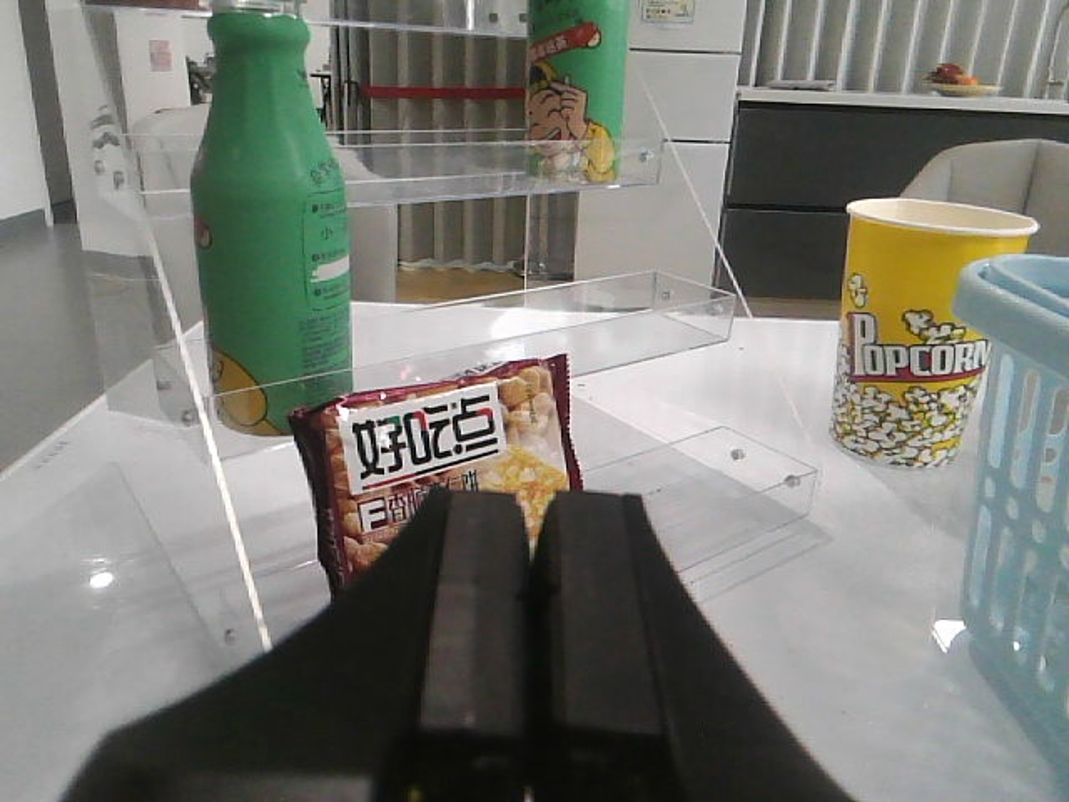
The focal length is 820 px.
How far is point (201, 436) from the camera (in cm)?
34.0
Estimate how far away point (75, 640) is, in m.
0.388
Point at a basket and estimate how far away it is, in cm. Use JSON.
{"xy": [1019, 485], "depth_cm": 35.2}
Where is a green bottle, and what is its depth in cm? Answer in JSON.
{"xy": [269, 219], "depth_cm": 34.2}
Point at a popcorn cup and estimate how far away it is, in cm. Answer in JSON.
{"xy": [919, 326], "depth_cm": 54.7}
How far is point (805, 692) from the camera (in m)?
0.376
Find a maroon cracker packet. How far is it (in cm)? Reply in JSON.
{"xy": [443, 460], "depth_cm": 36.7}
